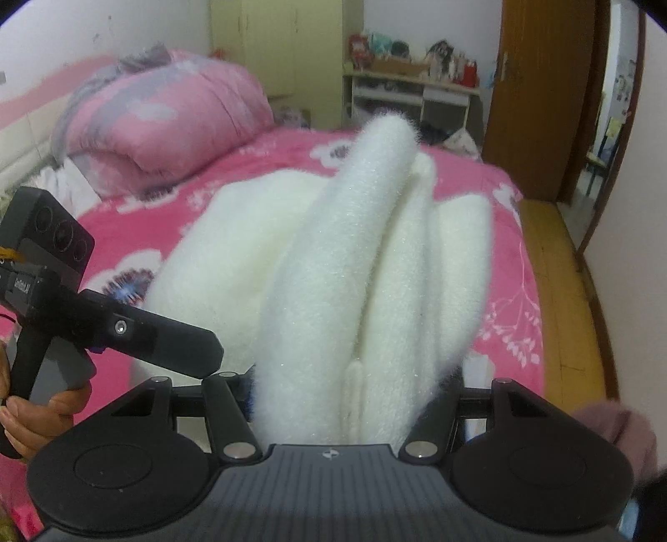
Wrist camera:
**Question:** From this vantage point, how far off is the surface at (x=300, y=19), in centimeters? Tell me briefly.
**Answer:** The surface at (x=300, y=19) is at a depth of 145.1 cm.

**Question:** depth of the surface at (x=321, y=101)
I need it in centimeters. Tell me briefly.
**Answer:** Looking through the camera, the surface at (x=321, y=101) is about 182.6 cm away.

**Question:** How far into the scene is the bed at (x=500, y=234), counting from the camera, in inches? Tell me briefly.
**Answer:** The bed at (x=500, y=234) is at a depth of 25.3 in.

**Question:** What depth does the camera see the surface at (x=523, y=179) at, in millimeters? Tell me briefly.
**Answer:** From where the picture was taken, the surface at (x=523, y=179) is about 1757 mm away.

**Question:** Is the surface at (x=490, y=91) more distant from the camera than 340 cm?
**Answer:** no

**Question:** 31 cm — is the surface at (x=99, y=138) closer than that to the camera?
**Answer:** no

